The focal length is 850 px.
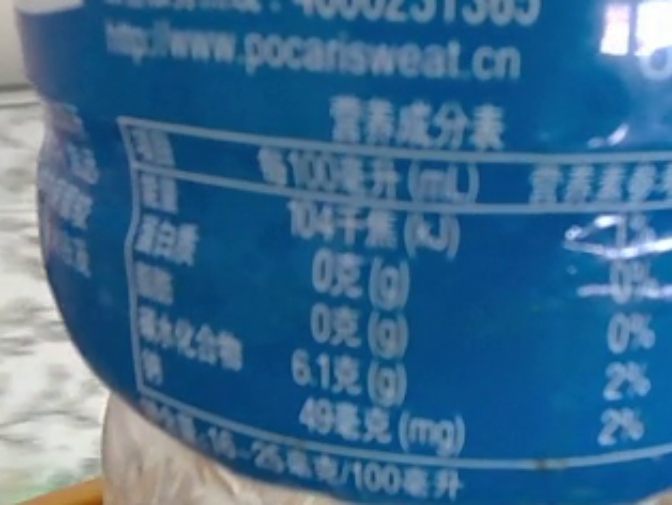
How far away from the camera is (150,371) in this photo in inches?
2.64

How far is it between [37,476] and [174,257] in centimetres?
44.6

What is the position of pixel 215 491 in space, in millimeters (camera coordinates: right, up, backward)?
(-9, -18, -67)

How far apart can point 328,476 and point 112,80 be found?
33 mm

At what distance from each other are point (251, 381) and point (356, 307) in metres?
0.010

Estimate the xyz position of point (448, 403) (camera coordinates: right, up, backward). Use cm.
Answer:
(0.8, -1.0, -5.8)

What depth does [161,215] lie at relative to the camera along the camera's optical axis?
6.3 cm

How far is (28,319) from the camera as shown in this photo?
1.687 feet

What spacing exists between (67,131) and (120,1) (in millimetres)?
13

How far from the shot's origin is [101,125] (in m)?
0.065

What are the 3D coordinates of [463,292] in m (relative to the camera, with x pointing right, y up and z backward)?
(0.009, -0.003, -0.056)

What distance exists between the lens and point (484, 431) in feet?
0.190

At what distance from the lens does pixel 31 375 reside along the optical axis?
0.497 m

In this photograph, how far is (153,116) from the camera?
0.062 m

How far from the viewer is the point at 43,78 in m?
0.070

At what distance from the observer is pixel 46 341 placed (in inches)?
20.10

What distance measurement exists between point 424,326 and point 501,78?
17 mm
